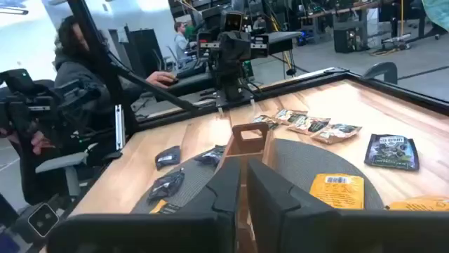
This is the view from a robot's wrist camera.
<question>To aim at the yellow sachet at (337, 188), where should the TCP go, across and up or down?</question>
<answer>143 mm to the right, 126 mm down.</answer>
